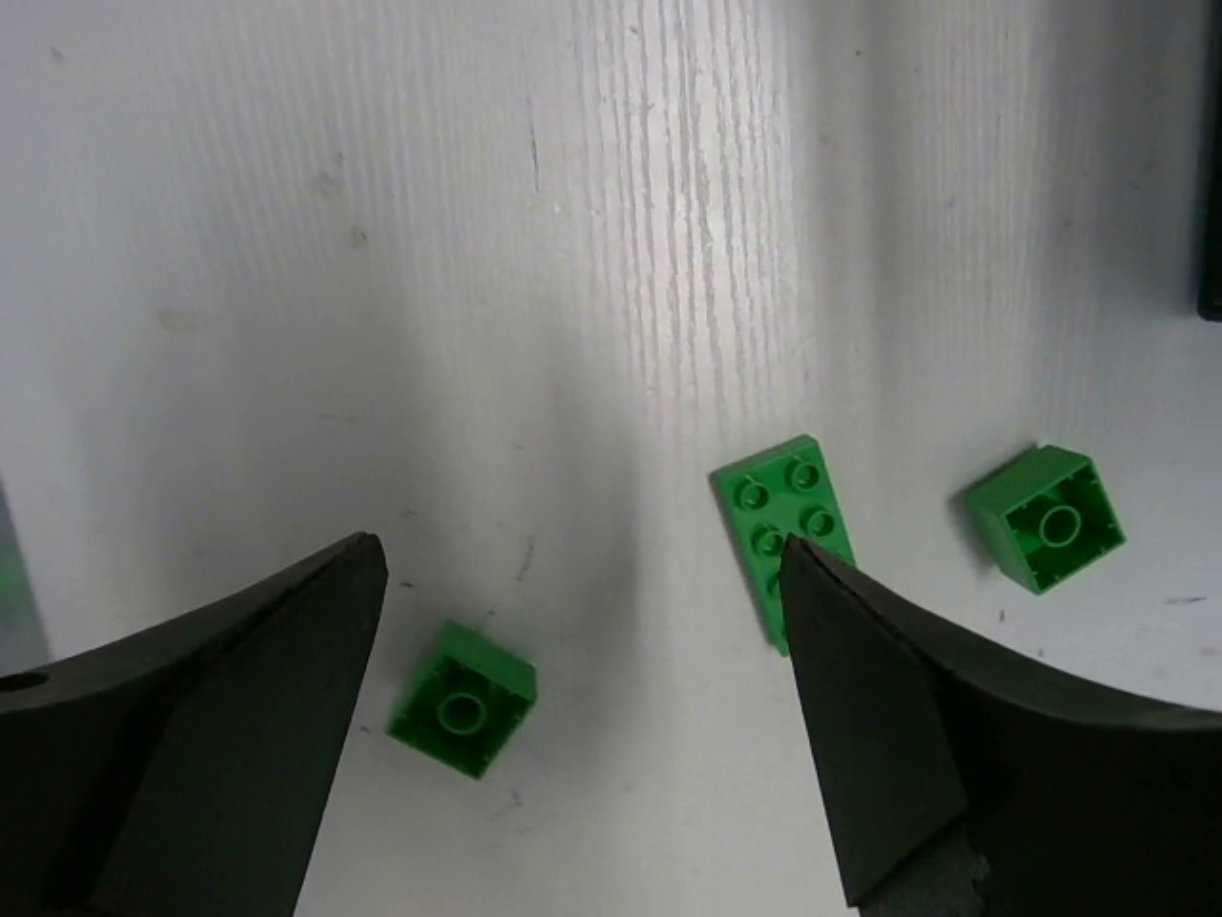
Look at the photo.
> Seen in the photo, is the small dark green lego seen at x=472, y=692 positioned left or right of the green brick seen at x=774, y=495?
left
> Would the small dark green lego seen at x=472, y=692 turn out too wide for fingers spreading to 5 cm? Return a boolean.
false
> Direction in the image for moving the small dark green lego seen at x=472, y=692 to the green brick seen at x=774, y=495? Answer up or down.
up
